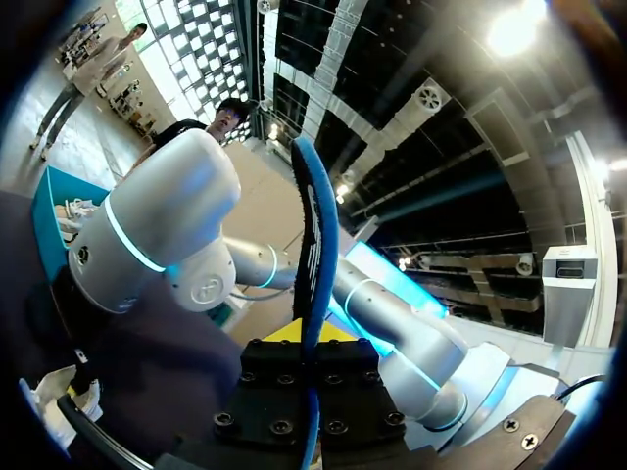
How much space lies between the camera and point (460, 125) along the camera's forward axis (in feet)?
9.835

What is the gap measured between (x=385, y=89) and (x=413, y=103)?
0.754 metres

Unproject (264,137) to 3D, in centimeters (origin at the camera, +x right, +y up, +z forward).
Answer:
(-205.0, 440.1, 799.8)

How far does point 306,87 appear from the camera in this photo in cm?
484.9

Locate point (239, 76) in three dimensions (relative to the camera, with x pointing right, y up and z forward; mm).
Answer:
(-2653, 5996, 5528)

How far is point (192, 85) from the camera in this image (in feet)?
15.007

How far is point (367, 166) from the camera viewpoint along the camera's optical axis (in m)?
5.813

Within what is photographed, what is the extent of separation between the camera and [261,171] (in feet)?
7.479

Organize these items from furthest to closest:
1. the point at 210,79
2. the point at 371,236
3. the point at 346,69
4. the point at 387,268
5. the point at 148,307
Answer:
the point at 371,236, the point at 210,79, the point at 346,69, the point at 387,268, the point at 148,307

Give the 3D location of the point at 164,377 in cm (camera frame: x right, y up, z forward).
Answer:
(-37.8, -35.3, 33.8)

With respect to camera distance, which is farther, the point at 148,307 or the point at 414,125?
the point at 414,125

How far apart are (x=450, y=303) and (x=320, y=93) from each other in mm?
9119

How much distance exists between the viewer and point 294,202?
222.9cm

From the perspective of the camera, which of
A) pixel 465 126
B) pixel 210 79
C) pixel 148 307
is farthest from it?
pixel 210 79

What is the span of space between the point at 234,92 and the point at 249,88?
22.85 inches

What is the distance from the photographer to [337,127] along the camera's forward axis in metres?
5.597

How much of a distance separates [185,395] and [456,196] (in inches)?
214.93

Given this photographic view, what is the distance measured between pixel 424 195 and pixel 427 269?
3.498 m

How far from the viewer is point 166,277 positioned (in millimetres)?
186

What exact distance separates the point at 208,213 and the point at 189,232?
23 mm

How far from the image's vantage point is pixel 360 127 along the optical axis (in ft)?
16.152

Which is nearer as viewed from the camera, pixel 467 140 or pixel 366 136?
pixel 467 140
